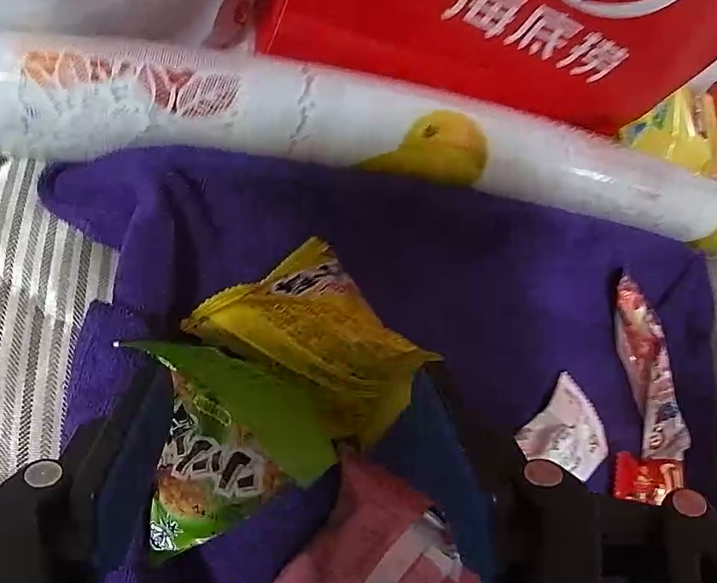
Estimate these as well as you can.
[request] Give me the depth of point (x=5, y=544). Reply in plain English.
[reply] Point (x=5, y=544) sits 0.055 meters from the camera.
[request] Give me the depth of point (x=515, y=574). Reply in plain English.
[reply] Point (x=515, y=574) sits 0.069 meters from the camera.
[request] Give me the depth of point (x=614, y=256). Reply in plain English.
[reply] Point (x=614, y=256) sits 0.279 meters from the camera.
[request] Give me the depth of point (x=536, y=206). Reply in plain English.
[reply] Point (x=536, y=206) sits 0.242 meters from the camera.
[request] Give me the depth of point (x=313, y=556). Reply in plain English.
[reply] Point (x=313, y=556) sits 0.158 meters from the camera.
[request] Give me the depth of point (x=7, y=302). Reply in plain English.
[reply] Point (x=7, y=302) sits 0.169 meters from the camera.
